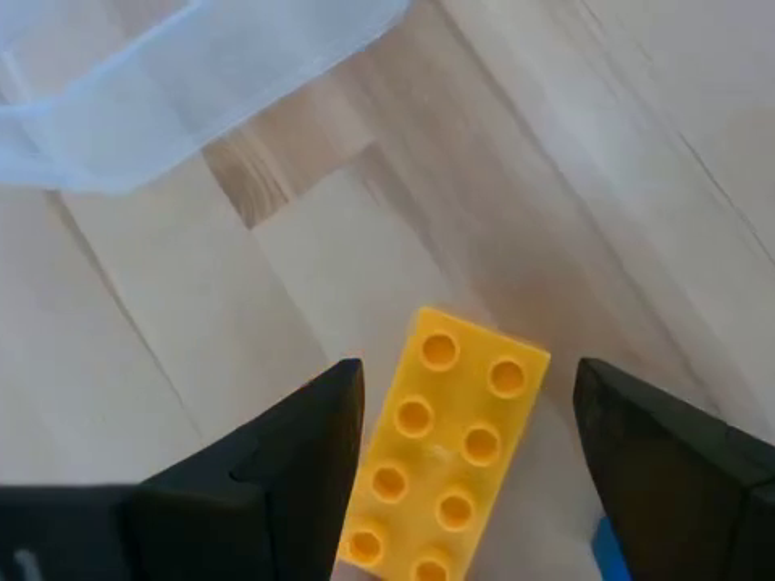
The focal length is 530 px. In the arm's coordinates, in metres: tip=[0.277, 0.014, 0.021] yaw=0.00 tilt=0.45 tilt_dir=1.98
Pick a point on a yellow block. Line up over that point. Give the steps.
Yellow block: pixel (441, 452)
Spot straight below the gripper: (478, 375)
Offset right in the image ≈ -0.008 m
Offset up in the image ≈ -0.017 m
Image right, in the arm's axes = (cos(yaw), sin(yaw)) = (cos(0.00), sin(0.00)) = (1.000, 0.000)
Image up, in the arm's axes = (-sin(yaw), cos(yaw)) = (0.000, 1.000)
Move = offset right × image right + offset up × image up = -0.008 × (1.000, 0.000) + (-0.017) × (0.000, 1.000) = (-0.008, -0.017) m
Goal = tip + move = (0.277, 0.014) + (-0.008, -0.017) = (0.269, -0.003) m
Distance to move = √((-0.008)² + (-0.017)²) = 0.019 m
Already lined up (within 0.02 m)? 0.019 < 0.02, so yes
